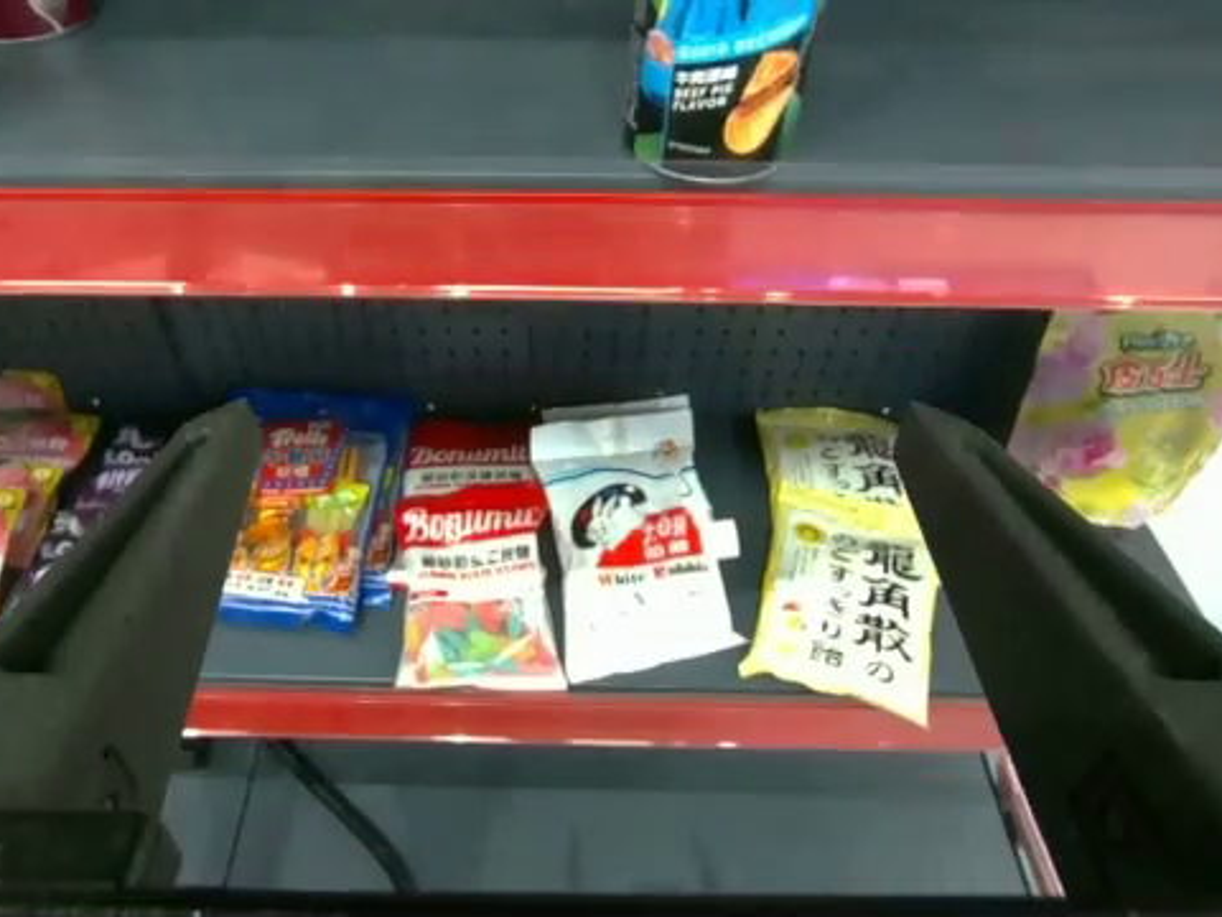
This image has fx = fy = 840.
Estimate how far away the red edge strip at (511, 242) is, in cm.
31.5
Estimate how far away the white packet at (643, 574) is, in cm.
69.9
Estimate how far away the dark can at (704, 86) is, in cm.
30.0
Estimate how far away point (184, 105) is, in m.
0.370
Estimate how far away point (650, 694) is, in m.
0.620
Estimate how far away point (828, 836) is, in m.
0.920
